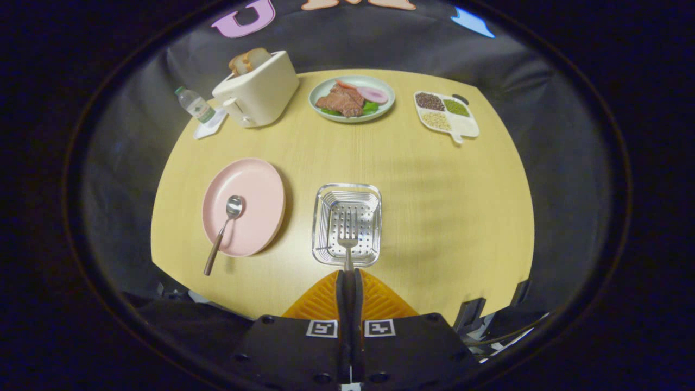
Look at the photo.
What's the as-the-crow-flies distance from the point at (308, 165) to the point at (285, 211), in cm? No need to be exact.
11
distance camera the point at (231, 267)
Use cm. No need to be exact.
28
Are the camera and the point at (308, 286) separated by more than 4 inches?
Yes.
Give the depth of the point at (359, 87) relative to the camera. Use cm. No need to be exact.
35
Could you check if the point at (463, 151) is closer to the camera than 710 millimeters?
Yes.
